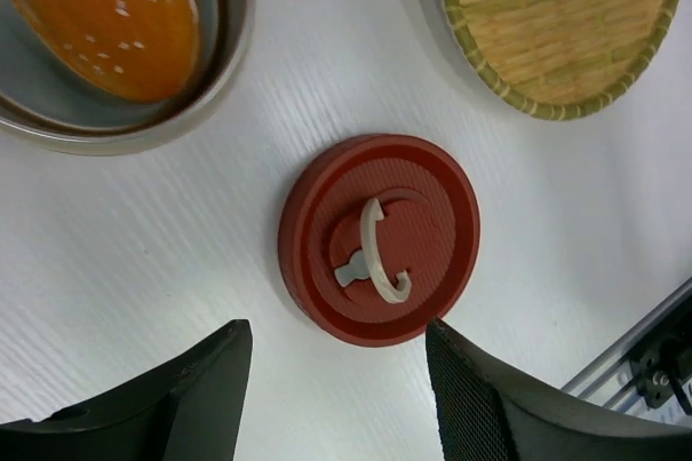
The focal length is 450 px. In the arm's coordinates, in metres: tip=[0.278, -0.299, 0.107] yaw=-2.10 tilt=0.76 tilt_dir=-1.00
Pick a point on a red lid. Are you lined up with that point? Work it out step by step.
Red lid: at (350, 262)
Spot straight below the gripper: (267, 275)
Offset right in the image ≈ 0.041 m
Offset up in the image ≈ 0.005 m
Image right, in the arm's axes = (cos(yaw), sin(yaw)) = (cos(-2.10), sin(-2.10)) = (-0.505, -0.863)
Image up, in the arm's axes = (-sin(yaw), cos(yaw)) = (0.863, -0.505)
Move = offset right × image right + offset up × image up = 0.041 × (-0.505, -0.863) + 0.005 × (0.863, -0.505) = (-0.016, -0.038) m
New position = tip + move = (0.278, -0.299) + (-0.016, -0.038) = (0.262, -0.337) m
Length of the move = √((-0.016)² + (-0.038)²) = 0.041 m
Lined up (within 0.02 m)? 0.041 ≥ 0.02, so no
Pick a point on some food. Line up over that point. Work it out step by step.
Food: at (132, 45)
Spot straight below the gripper: (267, 275)
Offset right in the image ≈ -0.055 m
Offset up in the image ≈ 0.092 m
Image right, in the arm's axes = (cos(yaw), sin(yaw)) = (cos(-2.10), sin(-2.10)) = (-0.505, -0.863)
Image up, in the arm's axes = (-sin(yaw), cos(yaw)) = (0.863, -0.505)
Move = offset right × image right + offset up × image up = -0.055 × (-0.505, -0.863) + 0.092 × (0.863, -0.505) = (0.107, 0.001) m
New position = tip + move = (0.278, -0.299) + (0.107, 0.001) = (0.385, -0.298) m
Length of the move = √(0.107² + 0.001²) = 0.107 m
Lined up before moving (within 0.02 m)? 0.107 ≥ 0.02, so no
